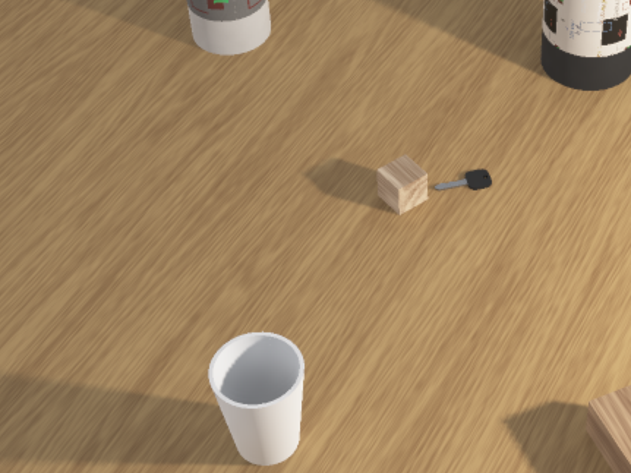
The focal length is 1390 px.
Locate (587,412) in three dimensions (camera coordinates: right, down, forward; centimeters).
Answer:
(19.4, 12.6, 98.4)

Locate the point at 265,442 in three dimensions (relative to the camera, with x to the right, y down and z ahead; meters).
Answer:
(-0.034, 0.143, 0.973)

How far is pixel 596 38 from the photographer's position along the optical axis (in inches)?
47.47

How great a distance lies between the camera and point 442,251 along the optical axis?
1.128 metres

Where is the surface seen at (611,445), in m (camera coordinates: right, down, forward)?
(0.206, 0.146, 0.961)

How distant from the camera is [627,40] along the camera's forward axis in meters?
1.219

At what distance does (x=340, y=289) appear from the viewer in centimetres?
110.9

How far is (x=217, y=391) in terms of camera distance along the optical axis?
0.946 meters

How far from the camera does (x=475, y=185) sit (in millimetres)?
1173

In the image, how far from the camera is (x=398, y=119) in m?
1.241

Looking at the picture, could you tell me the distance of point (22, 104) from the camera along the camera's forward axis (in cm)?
128.9

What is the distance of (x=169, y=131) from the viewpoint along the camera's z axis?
1.251 m
